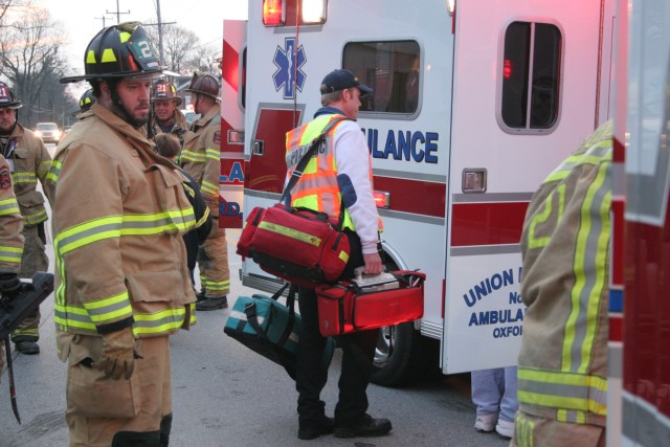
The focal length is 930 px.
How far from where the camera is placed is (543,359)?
2.17m

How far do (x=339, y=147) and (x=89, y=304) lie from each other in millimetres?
2051

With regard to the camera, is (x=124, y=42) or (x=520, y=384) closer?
(x=520, y=384)

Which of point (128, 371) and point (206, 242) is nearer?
point (128, 371)

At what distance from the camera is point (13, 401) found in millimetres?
4402

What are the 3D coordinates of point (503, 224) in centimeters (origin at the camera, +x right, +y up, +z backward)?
(90, -1, -495)

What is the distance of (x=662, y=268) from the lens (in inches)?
63.9

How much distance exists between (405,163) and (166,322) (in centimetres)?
240

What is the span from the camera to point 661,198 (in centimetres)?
160

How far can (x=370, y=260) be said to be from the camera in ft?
15.9

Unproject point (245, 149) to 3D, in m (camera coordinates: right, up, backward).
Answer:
(-0.66, 0.55, -6.83)

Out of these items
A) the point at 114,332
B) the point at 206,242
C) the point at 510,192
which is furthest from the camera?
the point at 206,242

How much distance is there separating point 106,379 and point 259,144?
3.67m

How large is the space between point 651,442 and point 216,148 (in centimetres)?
701

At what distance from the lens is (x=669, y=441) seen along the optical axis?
1.56 metres

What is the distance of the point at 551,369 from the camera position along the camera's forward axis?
2.16m

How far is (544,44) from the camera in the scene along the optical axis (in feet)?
16.8

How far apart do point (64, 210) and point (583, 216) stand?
5.92 ft

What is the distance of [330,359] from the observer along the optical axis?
5242 millimetres

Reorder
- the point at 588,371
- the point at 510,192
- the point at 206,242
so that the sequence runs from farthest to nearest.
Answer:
the point at 206,242 > the point at 510,192 > the point at 588,371

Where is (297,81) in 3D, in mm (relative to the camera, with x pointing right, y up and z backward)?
(-253, 969, -6312)

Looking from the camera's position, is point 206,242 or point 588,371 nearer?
point 588,371

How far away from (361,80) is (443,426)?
7.16 feet
